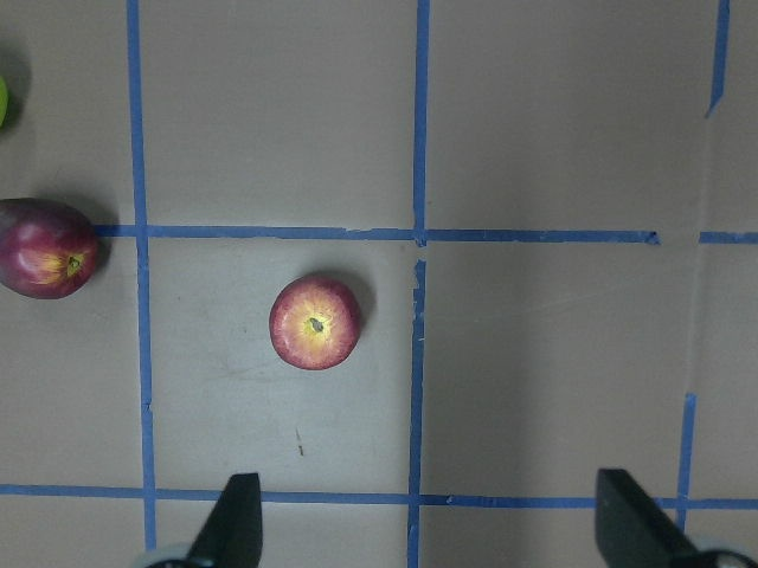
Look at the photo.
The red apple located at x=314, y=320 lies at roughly 42.2 centimetres from the camera.
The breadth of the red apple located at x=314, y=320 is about 7.0 centimetres.
